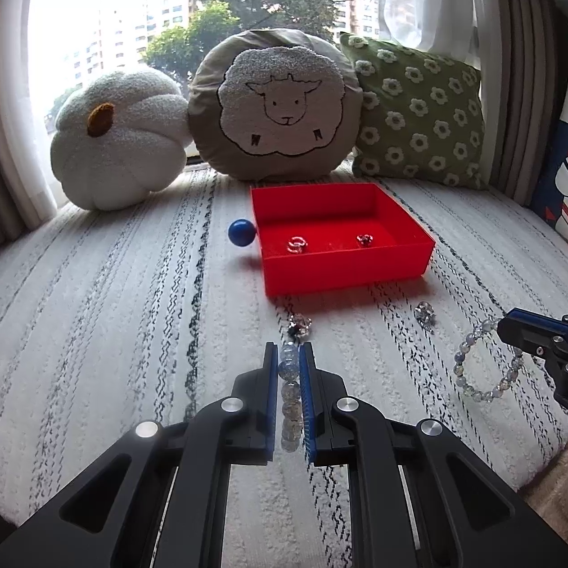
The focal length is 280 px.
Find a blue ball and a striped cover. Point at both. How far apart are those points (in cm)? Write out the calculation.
Blue ball: pixel (242, 231), depth ≈ 32.7 cm
Striped cover: pixel (102, 323), depth ≈ 27.3 cm
Offset in the image plane ≈ 19.6 cm
Depth offset = 32.7 − 27.3 = 5.4 cm
Total distance = √(offset in the image plane² + depth offset²) = √(19.6² + 5.4²) = 20.3 cm
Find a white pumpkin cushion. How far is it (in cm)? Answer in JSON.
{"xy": [122, 136], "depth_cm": 40.4}
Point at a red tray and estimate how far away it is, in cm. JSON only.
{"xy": [327, 215], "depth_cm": 42.9}
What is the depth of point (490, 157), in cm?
55.1
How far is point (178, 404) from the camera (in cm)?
20.5
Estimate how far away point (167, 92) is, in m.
0.437
